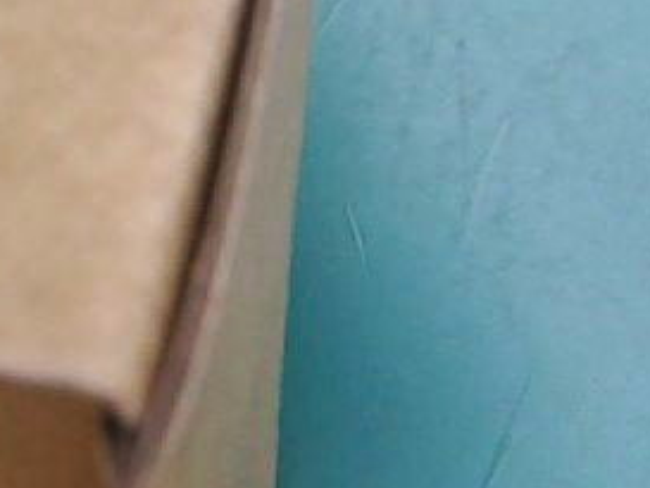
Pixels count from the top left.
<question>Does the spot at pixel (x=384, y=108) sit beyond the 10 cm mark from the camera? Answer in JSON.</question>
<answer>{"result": true}</answer>
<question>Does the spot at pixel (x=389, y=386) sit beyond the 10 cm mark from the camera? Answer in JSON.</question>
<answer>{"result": true}</answer>
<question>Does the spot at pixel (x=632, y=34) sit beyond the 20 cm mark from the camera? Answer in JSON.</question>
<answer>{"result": true}</answer>
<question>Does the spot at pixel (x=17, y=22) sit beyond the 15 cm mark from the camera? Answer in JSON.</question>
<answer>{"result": false}</answer>
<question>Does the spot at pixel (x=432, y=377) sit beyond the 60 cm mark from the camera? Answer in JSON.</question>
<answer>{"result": false}</answer>
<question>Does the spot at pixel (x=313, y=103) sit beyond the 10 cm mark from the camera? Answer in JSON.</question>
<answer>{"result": true}</answer>
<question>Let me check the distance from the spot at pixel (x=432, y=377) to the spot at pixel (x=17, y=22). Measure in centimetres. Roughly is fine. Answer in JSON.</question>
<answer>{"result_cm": 16}</answer>
